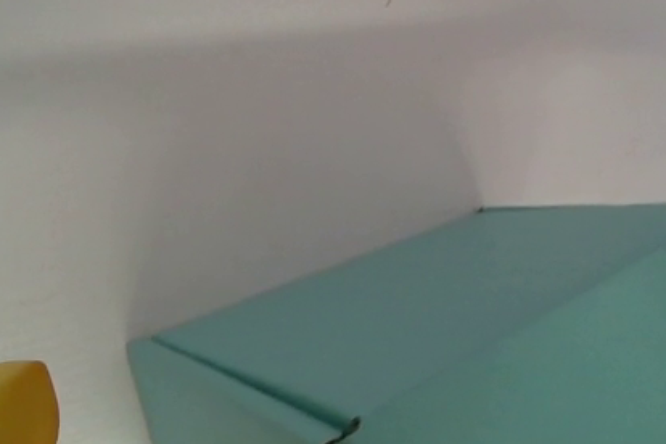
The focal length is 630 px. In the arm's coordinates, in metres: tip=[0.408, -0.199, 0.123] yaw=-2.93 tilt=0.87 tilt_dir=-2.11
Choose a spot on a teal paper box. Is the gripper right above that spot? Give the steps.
Teal paper box: at (478, 382)
Where the gripper would land: (137, 320)
Offset right in the image ≈ 0.032 m
Offset up in the image ≈ -0.004 m
Image right, in the arm's axes = (cos(yaw), sin(yaw)) = (cos(-2.93), sin(-2.93)) = (-0.978, -0.210)
Image up, in the arm's axes = (-sin(yaw), cos(yaw)) = (0.210, -0.978)
Move = offset right × image right + offset up × image up = 0.032 × (-0.978, -0.210) + (-0.004) × (0.210, -0.978) = (-0.032, -0.003) m
Goal = tip + move = (0.408, -0.199) + (-0.032, -0.003) = (0.376, -0.202) m
Length of the move = √((-0.032)² + (-0.003)²) = 0.032 m
Lined up (within 0.02 m)? 0.032 ≥ 0.02, so no
